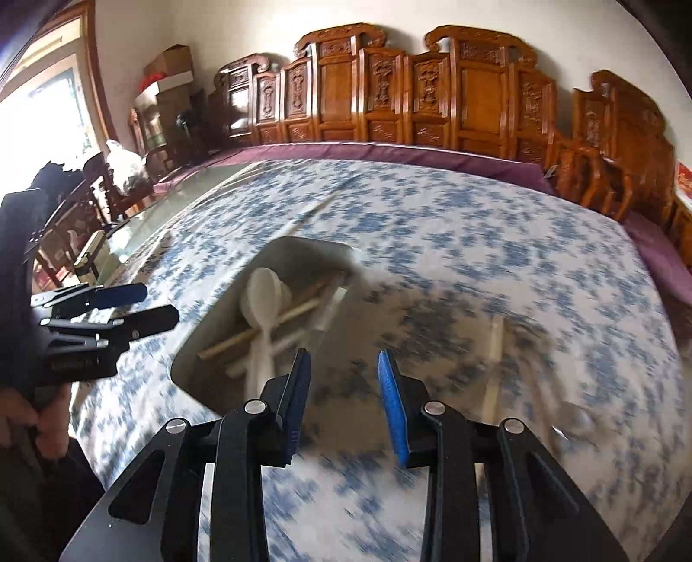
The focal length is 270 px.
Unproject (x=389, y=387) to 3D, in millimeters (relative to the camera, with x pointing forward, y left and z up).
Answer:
(97, -17, -37)

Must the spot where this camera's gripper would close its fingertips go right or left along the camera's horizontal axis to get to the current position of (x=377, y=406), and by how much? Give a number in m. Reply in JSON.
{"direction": "right", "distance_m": 0.027}

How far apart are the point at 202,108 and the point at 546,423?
7.529ft

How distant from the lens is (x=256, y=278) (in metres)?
0.271

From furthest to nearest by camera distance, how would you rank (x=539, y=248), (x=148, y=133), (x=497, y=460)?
1. (x=148, y=133)
2. (x=539, y=248)
3. (x=497, y=460)

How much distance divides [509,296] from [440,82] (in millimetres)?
1118

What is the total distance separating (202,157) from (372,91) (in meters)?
1.174

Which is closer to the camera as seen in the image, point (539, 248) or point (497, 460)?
point (497, 460)

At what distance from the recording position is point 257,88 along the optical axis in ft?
3.968

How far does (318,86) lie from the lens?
1085 mm

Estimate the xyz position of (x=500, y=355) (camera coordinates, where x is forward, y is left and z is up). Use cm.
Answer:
(22.7, -15.5, -6.3)

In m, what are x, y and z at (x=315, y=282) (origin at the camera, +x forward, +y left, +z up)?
(0.317, 0.035, 0.011)

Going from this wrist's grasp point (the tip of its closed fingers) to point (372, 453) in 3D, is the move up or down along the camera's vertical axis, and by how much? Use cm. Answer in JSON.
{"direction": "down", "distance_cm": 9.2}

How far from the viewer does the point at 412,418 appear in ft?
0.245

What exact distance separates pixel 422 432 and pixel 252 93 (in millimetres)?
1825

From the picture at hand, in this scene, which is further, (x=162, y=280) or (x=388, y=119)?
(x=388, y=119)

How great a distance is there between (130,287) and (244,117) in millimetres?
1685

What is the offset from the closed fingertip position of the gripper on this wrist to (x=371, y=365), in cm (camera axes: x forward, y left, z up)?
(11.2, -2.4, -3.2)

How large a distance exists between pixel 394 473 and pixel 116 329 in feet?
0.710

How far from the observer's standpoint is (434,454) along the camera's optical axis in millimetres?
63

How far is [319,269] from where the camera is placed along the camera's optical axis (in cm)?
31.8

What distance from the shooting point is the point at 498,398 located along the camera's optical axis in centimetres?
19.8

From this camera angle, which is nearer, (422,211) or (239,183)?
(422,211)

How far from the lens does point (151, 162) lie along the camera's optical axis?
1.204 meters

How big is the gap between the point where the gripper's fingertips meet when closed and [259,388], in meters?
0.114

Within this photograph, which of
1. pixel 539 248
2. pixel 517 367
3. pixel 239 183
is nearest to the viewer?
pixel 517 367

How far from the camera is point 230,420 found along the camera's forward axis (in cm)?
6.9
